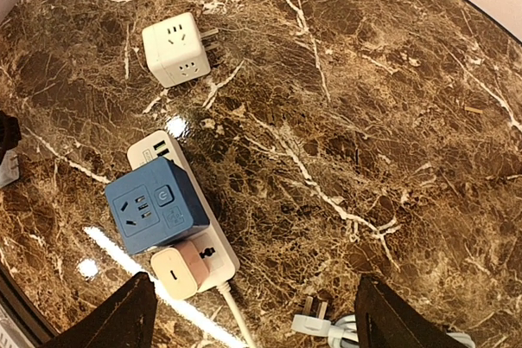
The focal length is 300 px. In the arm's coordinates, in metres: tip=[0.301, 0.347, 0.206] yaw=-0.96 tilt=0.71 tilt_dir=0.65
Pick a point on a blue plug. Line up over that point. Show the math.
Blue plug: pixel (156, 209)
Going straight down, the gripper lands at: (264, 245)
Error right in the picture ≈ -0.077 m
Error up in the picture ≈ 0.032 m
Picture right, in the arm's axes = (cos(yaw), sin(yaw)) = (cos(-0.96), sin(-0.96)) = (0.574, -0.819)
Picture up, in the arm's axes = (-sin(yaw), cos(yaw)) = (0.819, 0.574)
Move = error right * picture right + error up * picture up = -0.077 * (0.574, -0.819) + 0.032 * (0.819, 0.574) = (-0.018, 0.081) m
Target = tip + move = (0.301, 0.347) + (-0.018, 0.081) = (0.283, 0.428) m
Distance to move = sqrt((-0.018)^2 + 0.081^2) = 0.083 m
Lined up already (within 0.02 m)? 0.083 >= 0.02, so no
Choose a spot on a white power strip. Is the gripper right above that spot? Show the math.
White power strip: pixel (222, 265)
Going straight down, the gripper lands at: (264, 245)
Error right in the picture ≈ -0.037 m
Error up in the picture ≈ -0.017 m
Picture right, in the arm's axes = (cos(yaw), sin(yaw)) = (cos(-0.96), sin(-0.96)) = (0.574, -0.819)
Picture up, in the arm's axes = (-sin(yaw), cos(yaw)) = (0.819, 0.574)
Move = error right * picture right + error up * picture up = -0.037 * (0.574, -0.819) + (-0.017) * (0.819, 0.574) = (-0.035, 0.021) m
Target = tip + move = (0.301, 0.347) + (-0.035, 0.021) = (0.266, 0.368) m
Distance to move = sqrt((-0.035)^2 + 0.021^2) = 0.041 m
Lined up (within 0.02 m)? 0.041 >= 0.02, so no
